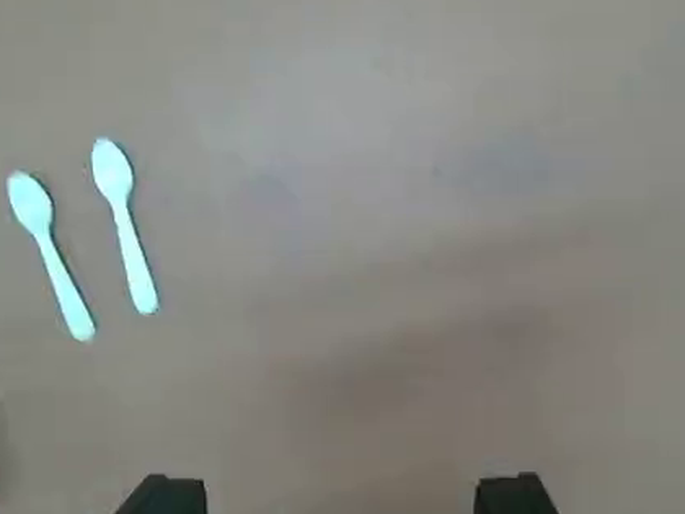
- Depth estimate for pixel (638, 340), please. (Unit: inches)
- approximately 23.0 inches
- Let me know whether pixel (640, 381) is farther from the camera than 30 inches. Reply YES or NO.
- NO
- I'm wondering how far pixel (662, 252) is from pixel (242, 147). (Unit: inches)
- approximately 15.7 inches
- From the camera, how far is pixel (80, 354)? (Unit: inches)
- approximately 23.7 inches
